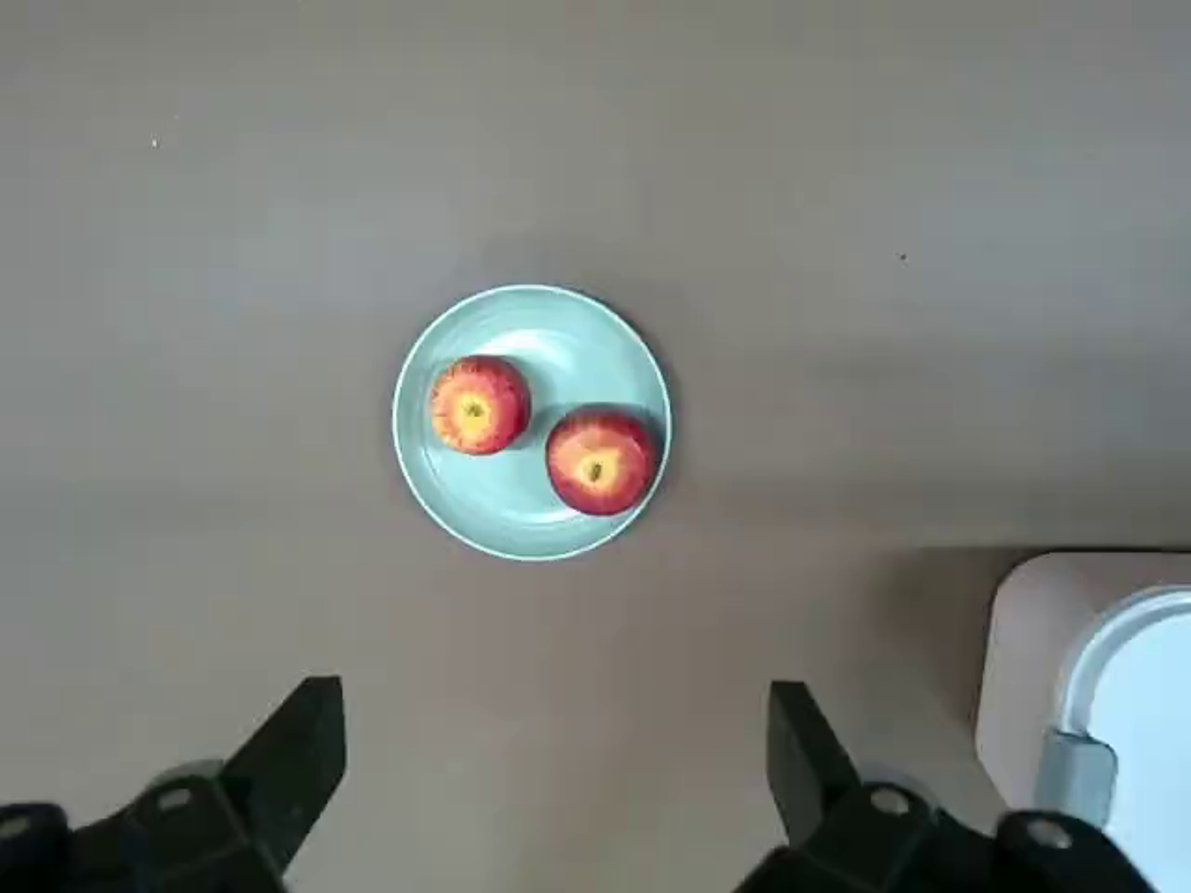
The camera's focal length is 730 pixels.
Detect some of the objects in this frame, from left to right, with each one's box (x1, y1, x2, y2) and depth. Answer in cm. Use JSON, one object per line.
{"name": "light blue plate", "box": [393, 285, 672, 562], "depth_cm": 52.2}
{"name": "red apple", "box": [430, 355, 530, 456], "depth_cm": 47.4}
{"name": "red apple", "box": [545, 407, 657, 515], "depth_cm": 47.3}
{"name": "white plastic container", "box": [977, 553, 1191, 893], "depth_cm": 40.1}

